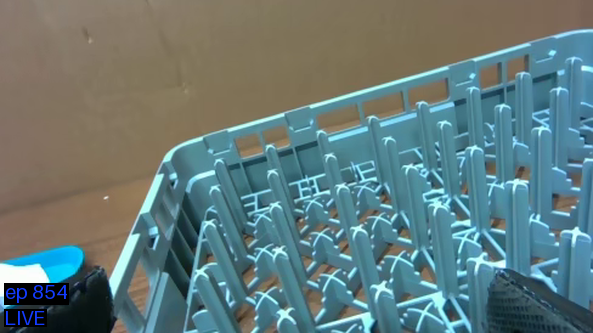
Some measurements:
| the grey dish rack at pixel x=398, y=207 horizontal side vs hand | Right. |
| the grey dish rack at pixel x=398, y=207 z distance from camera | 39.9 centimeters. |
